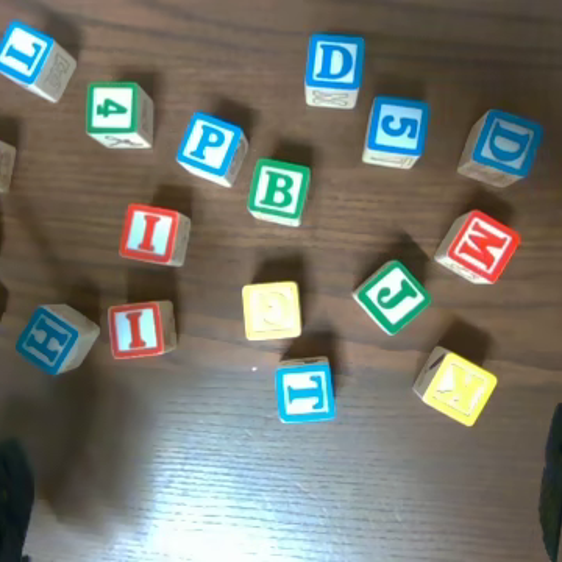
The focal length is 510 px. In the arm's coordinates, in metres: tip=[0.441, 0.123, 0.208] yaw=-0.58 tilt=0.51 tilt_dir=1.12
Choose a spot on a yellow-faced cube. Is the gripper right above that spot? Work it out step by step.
Yellow-faced cube: at (272, 320)
Spot straight below the gripper: (300, 366)
Error right in the picture ≈ -0.015 m
Error up in the picture ≈ 0.025 m
Picture right, in the arm's axes = (cos(yaw), sin(yaw)) = (cos(-0.58), sin(-0.58)) = (0.836, -0.548)
Picture up, in the arm's axes = (-sin(yaw), cos(yaw)) = (0.548, 0.836)
Move = error right × picture right + error up × picture up = -0.015 × (0.836, -0.548) + 0.025 × (0.548, 0.836) = (0.001, 0.029) m
Target = tip + move = (0.441, 0.123) + (0.001, 0.029) = (0.442, 0.152) m
Distance to move = √(0.001² + 0.029²) = 0.029 m
Lined up (within 0.02 m)? 0.029 ≥ 0.02, so no
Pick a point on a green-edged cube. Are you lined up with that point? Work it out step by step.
Green-edged cube: at (391, 295)
Spot straight below the gripper: (300, 366)
Error right in the picture ≈ 0.049 m
Error up in the picture ≈ 0.039 m
Picture right, in the arm's axes = (cos(yaw), sin(yaw)) = (cos(-0.58), sin(-0.58)) = (0.836, -0.548)
Picture up, in the arm's axes = (-sin(yaw), cos(yaw)) = (0.548, 0.836)
Move = error right × picture right + error up × picture up = 0.049 × (0.836, -0.548) + 0.039 × (0.548, 0.836) = (0.062, 0.006) m
Target = tip + move = (0.441, 0.123) + (0.062, 0.006) = (0.503, 0.129) m
Distance to move = √(0.062² + 0.006²) = 0.062 m
Lined up (within 0.02 m)? 0.062 ≥ 0.02, so no
